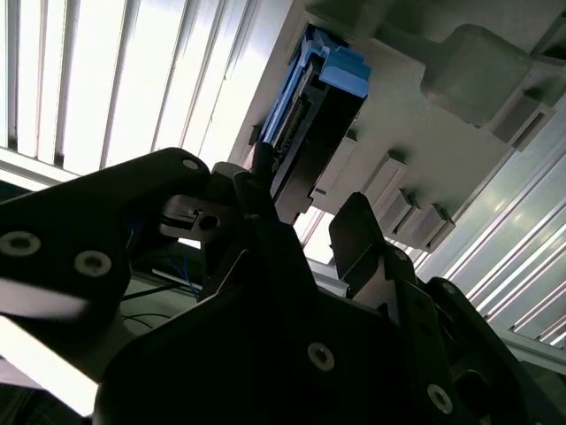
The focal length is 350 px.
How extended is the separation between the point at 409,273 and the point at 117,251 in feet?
0.28

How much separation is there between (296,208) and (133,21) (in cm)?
20.5

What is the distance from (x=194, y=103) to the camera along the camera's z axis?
281 mm

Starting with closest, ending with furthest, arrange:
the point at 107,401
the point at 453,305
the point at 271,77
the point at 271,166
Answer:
the point at 107,401
the point at 453,305
the point at 271,166
the point at 271,77

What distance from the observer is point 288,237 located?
0.302ft

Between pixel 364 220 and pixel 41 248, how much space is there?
0.10 meters

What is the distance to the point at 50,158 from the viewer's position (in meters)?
0.31

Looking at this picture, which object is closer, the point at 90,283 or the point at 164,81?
the point at 90,283

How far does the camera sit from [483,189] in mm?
309

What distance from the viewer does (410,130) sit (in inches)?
10.94

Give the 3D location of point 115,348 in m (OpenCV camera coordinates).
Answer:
(-0.030, 0.025, 0.063)

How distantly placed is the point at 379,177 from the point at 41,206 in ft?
0.85

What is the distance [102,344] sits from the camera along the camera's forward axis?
0.203ft

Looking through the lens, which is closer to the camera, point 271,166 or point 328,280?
point 271,166

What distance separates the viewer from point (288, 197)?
0.14 meters

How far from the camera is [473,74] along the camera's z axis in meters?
0.13

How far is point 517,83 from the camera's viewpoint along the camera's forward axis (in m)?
0.13

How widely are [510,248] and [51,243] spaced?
0.39 meters

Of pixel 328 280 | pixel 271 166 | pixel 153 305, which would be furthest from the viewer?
pixel 153 305

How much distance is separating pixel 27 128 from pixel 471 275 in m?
0.45

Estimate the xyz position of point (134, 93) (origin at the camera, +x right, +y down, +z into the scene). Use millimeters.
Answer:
(-118, -94, 279)

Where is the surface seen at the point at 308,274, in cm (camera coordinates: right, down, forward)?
(0.6, 1.5, 8.3)

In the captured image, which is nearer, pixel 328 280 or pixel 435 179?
pixel 435 179
